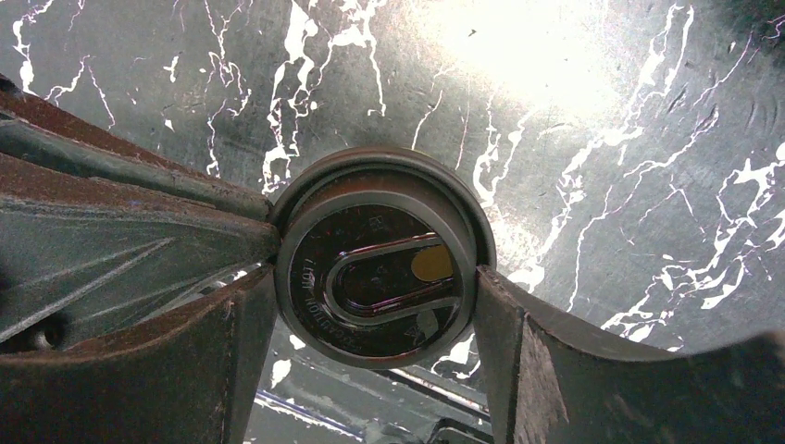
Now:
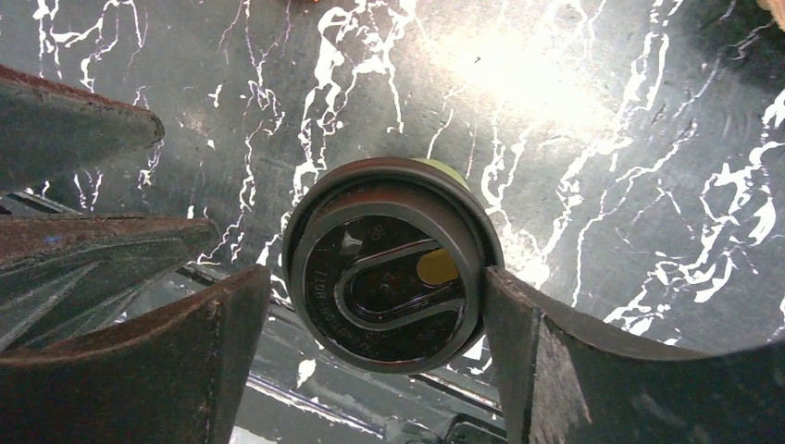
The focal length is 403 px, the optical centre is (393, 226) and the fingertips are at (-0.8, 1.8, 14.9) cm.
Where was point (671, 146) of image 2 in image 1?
[688, 138]
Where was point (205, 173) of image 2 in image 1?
[164, 157]
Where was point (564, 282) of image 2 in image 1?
[560, 285]
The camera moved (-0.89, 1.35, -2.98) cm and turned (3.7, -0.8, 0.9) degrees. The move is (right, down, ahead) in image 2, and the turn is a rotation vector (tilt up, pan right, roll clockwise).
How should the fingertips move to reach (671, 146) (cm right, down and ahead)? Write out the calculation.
Same point in image 1: (688, 138)
Lens distortion: small
With the camera's turn undone = (688, 138) rotated by (-3.7, 0.8, -0.9) degrees = (692, 160)
Parallax in x = 692 - 671 = 21 px
Pixels from centre = 692 - 393 = 299 px
Depth = (focal length * move right - pixels from centre * move ahead) / parallax = (403 * (-0.89) - 299 * (-2.98)) / 21 = (-358.67 - (-891.02)) / 21 = 532.35 / 21 = 25.4 cm
Right of the camera ~ 17.8 cm
Down from the camera ~ -5.1 cm
Offset = (right, down, depth) - fingertips = (17.8, -5.1, 25.4) - (-0.8, 1.8, 14.9) = (18.6, -6.9, 10.5) cm
Between the fingers? no
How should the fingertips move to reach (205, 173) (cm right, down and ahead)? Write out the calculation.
Same point in image 1: (164, 157)
Lens distortion: small
With the camera's turn undone = (164, 157) rotated by (-3.7, 0.8, -0.9) degrees = (172, 187)
Parallax in x = 172 - 205 = -33 px
Pixels from centre = 172 - 393 = -221 px
Depth = (focal length * move right - pixels from centre * move ahead) / parallax = (403 * (-0.89) - (-221) * (-2.98)) / (-33) = (-358.67 - 658.58) / (-33) = -1017.25 / (-33) = 30.8 cm
Right of the camera = (x - centre x) * depth / focal length = (205 - 393) * 30.8 / 403 = -14.4 cm
Down from the camera = (y - centre y) * depth / focal length = (173 - 226) * 30.8 / 403 = -4.1 cm
Offset = (right, down, depth) - fingertips = (-14.4, -4.1, 30.8) - (-0.8, 1.8, 14.9) = (-13.6, -5.9, 15.9) cm
Between the fingers? no
